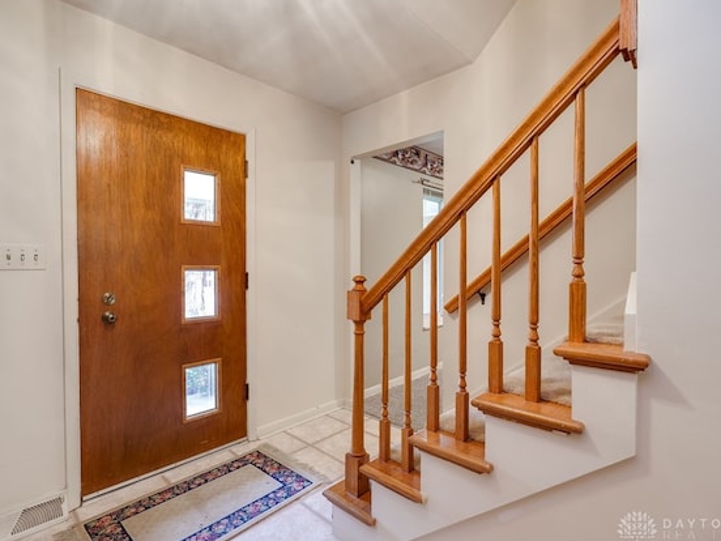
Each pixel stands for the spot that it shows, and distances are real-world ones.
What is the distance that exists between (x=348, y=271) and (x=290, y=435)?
1.28 meters

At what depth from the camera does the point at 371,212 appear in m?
3.45

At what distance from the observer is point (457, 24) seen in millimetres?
1980

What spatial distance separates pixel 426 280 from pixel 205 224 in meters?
2.63

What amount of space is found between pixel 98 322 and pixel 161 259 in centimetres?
44

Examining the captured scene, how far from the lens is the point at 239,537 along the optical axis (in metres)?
1.56

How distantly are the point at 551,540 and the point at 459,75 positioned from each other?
7.80 feet

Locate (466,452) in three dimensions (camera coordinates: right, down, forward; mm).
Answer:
(327, 564, 1163)

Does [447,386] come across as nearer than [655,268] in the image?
No

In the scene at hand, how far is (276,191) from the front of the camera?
8.39 ft

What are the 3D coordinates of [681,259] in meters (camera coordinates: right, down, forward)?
(0.70, -0.02, 0.84)

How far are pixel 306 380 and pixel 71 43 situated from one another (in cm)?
241

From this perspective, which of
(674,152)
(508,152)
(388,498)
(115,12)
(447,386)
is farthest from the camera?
(447,386)

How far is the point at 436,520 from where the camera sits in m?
1.24

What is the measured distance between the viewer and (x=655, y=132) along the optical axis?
2.82ft

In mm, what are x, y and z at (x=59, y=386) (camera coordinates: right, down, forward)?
(-1428, 547, 1688)

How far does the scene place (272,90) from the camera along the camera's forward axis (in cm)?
252

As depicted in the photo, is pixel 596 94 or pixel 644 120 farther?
pixel 596 94

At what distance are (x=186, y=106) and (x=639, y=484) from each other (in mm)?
2527

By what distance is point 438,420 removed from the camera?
1339 millimetres

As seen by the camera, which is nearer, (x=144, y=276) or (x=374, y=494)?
(x=374, y=494)

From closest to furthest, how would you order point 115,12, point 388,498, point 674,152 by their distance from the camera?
point 674,152 < point 388,498 < point 115,12

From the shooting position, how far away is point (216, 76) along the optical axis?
2233 mm
